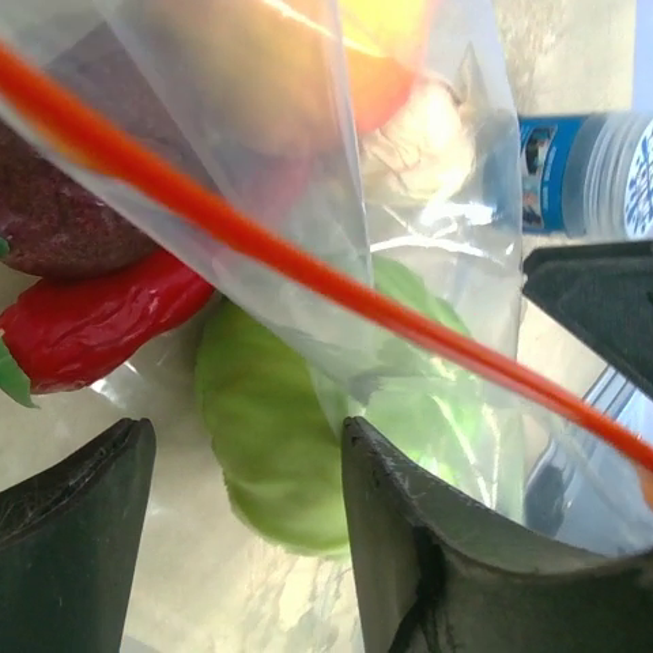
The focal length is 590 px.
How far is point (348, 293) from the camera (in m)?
0.157
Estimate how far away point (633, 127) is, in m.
0.265
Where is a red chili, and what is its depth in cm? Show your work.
Location: (76, 327)
Endpoints: (26, 289), (89, 383)
Size in the image = sqrt((89 - 26)^2 + (383 - 289)^2) = 113 px
Physical size ≈ 2.7 cm
Distance = focal length * physical size / size in the image = 590 * 2.7 / 113 = 14.1 cm
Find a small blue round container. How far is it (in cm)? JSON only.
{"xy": [596, 155], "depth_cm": 26.9}
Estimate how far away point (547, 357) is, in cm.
42.6
